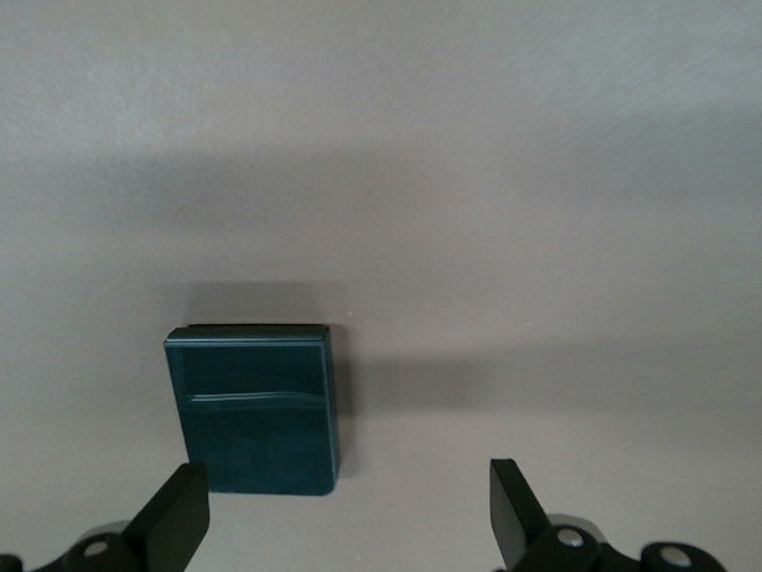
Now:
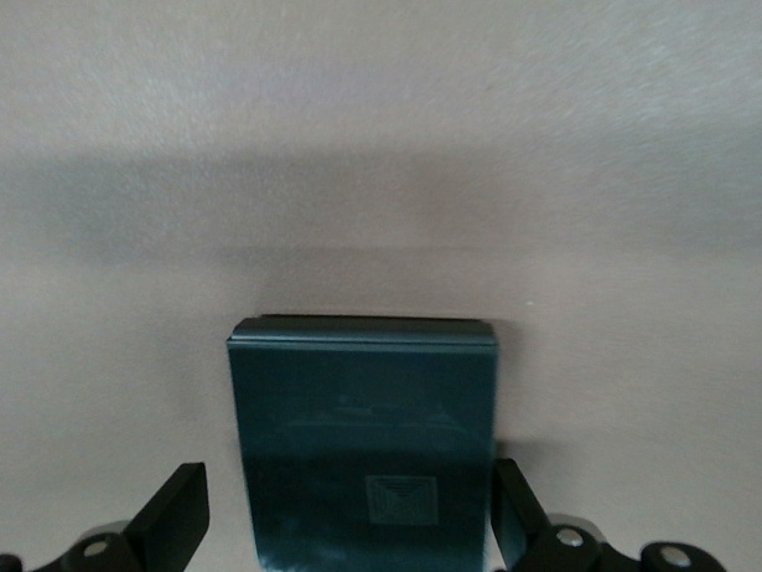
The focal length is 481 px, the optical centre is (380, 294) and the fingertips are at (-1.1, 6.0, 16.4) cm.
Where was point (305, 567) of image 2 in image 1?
[224, 482]
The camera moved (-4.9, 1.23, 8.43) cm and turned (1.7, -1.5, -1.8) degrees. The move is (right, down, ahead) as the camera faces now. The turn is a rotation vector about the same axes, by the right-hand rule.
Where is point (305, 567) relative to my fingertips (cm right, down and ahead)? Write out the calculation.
Same point in image 1: (224, 482)
Lens distortion: small
Corrected for the turn = (224, 482) rotated by (-1.7, 1.5, 1.8) degrees = (230, 492)
Parallax in x = 230 − 305 = -75 px
Pixels from centre = 230 − 380 = -150 px
Depth = (focal length × move right − pixels from centre × move ahead) / parallax = (481 × (-4.9) − (-150) × 8.43) / (-75) = (-2356.9 − (-1264.5)) / (-75) = -1092.4 / (-75) = 14.6 cm
Right of the camera = (x − centre x) × depth / focal length = (305 − 380) × 14.6 / 481 = -2.3 cm
Down from the camera = (y − centre y) × depth / focal length = (567 − 294) × 14.6 / 481 = 8.3 cm
From the fingertips = (right, down, depth) − fingertips = (-2.3, 8.3, 14.6) − (-1.1, 6.0, 16.4) = (-1.2, 2.3, -1.8) cm
Would closing now pinch that exact spot? no
